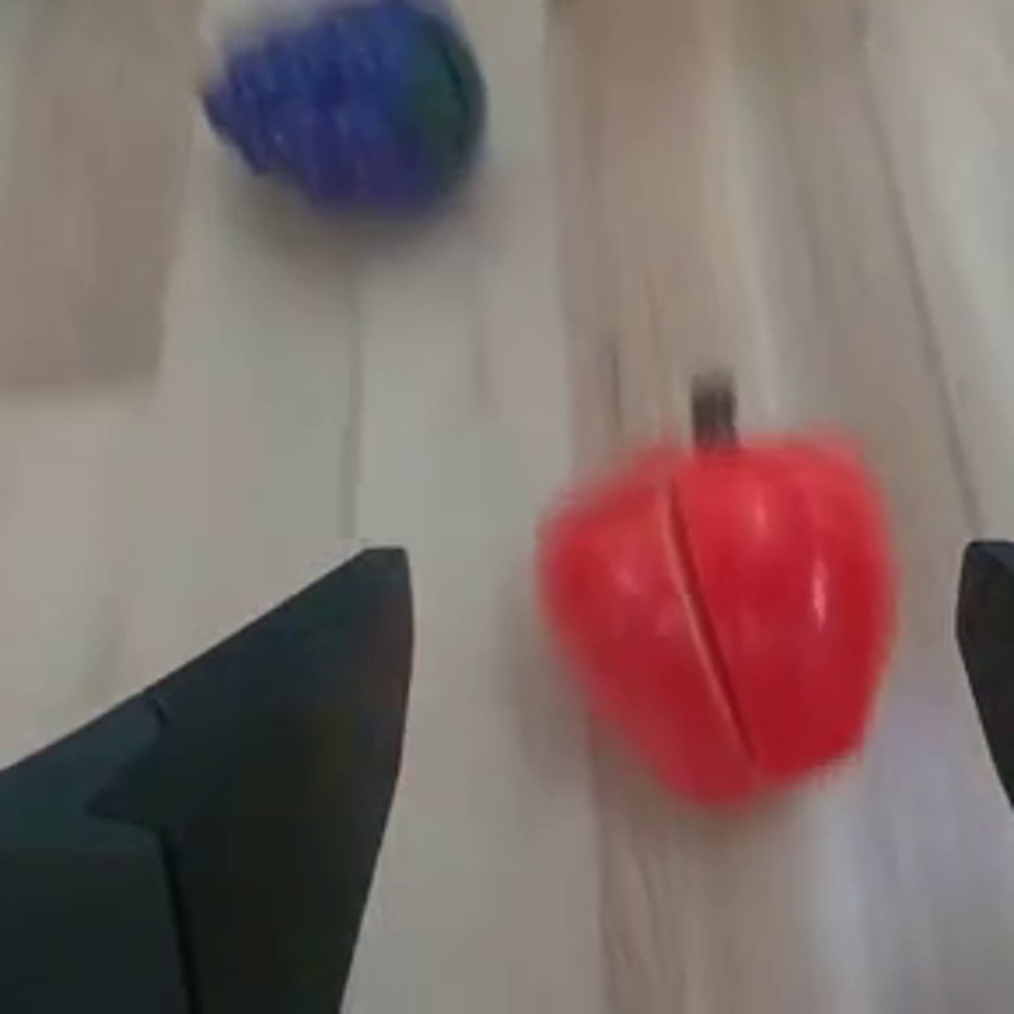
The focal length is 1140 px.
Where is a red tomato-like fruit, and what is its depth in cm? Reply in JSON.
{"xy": [718, 606], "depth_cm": 16.5}
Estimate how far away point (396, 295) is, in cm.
25.0
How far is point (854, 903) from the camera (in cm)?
19.1
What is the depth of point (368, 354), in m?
0.244
